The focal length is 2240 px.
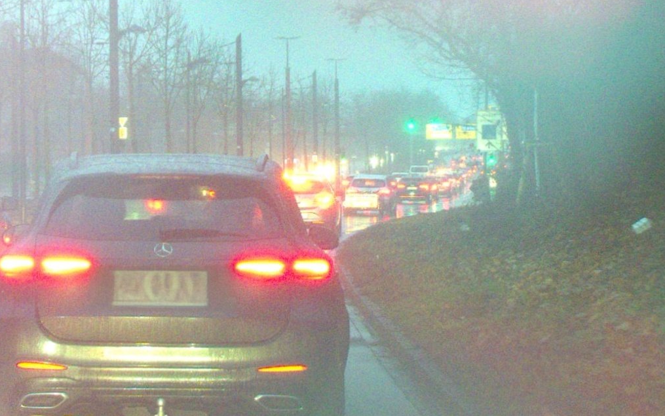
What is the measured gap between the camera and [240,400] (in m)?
10.5

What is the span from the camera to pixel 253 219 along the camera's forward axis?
10513mm

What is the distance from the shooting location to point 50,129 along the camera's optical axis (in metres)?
10.5

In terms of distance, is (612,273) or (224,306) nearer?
(224,306)

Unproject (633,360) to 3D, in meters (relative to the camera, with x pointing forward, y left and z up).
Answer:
(14.96, -1.99, -1.00)

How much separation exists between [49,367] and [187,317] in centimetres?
68

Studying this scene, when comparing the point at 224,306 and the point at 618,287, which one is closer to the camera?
the point at 224,306

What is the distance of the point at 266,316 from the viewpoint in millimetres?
10490

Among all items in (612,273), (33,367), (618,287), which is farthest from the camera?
(612,273)

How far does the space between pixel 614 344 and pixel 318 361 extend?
5.78m

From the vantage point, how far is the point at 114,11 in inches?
410

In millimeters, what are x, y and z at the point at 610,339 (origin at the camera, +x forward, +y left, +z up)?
(16112, -1981, -927)

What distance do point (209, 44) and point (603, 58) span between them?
25.8 m

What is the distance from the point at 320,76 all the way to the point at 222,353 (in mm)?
1366

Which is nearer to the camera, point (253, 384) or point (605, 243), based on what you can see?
point (253, 384)

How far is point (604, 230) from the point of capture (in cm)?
2508

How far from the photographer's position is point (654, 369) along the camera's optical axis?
13.9 m

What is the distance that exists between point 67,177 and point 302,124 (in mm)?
1128

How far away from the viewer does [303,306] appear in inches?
414

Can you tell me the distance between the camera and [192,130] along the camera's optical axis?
34.4 ft

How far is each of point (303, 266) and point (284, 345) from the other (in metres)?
0.38

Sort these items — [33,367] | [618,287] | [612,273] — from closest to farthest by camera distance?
[33,367]
[618,287]
[612,273]

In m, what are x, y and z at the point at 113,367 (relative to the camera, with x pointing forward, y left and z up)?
(10.44, 1.02, -0.74)
